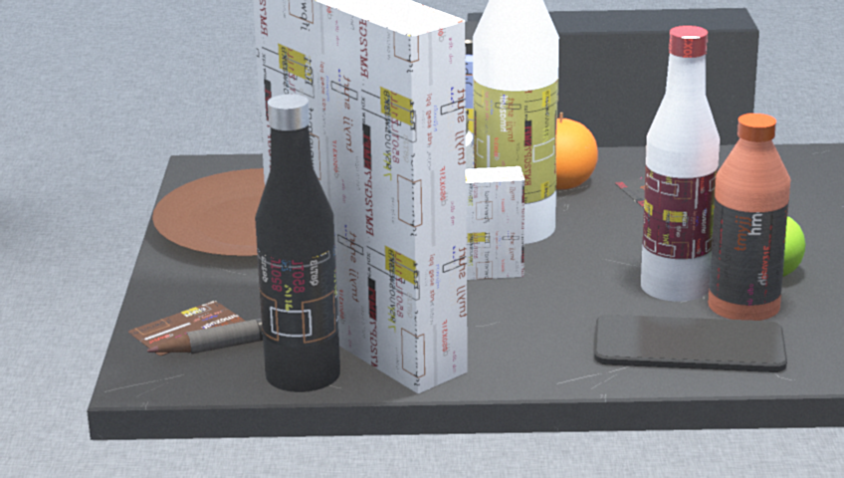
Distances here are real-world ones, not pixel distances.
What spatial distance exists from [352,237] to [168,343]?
0.179 meters

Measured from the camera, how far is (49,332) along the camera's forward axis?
3090mm

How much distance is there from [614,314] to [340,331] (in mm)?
234

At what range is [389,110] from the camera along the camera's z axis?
124.9cm

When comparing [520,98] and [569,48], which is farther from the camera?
[569,48]

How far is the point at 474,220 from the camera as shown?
1.479 metres

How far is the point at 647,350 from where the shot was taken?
137.0 cm

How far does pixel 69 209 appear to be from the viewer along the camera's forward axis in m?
3.569

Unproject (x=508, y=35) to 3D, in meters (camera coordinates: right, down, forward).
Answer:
(0.075, -0.177, 1.488)

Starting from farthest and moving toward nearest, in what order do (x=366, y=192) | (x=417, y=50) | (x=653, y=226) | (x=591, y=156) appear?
(x=591, y=156)
(x=653, y=226)
(x=366, y=192)
(x=417, y=50)

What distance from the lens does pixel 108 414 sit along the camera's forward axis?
1.322 m

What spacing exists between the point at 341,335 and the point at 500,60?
288 millimetres

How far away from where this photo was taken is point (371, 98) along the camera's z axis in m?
1.262

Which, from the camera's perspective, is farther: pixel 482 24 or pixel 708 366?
pixel 482 24

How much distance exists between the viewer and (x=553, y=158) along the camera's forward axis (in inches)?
61.21

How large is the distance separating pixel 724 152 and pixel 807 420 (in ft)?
1.584

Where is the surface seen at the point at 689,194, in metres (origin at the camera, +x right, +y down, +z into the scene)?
(0.221, -0.037, 1.419)
